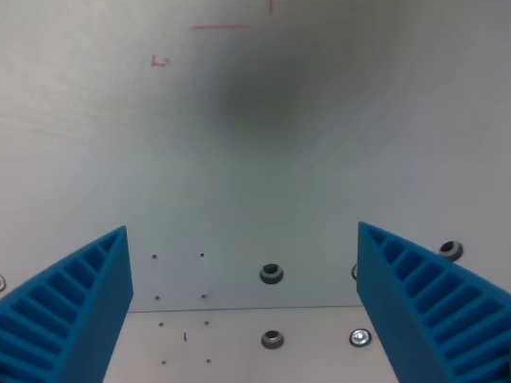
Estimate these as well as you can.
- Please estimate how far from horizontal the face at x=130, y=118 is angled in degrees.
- 0 degrees
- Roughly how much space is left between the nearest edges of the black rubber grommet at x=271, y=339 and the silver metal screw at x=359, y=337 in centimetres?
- 5.3 cm
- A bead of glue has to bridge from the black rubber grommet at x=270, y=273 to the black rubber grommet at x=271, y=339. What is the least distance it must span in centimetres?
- 4.4 cm
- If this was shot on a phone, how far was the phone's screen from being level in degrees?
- 22 degrees
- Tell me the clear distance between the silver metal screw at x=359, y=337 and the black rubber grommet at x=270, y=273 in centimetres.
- 7.6 cm
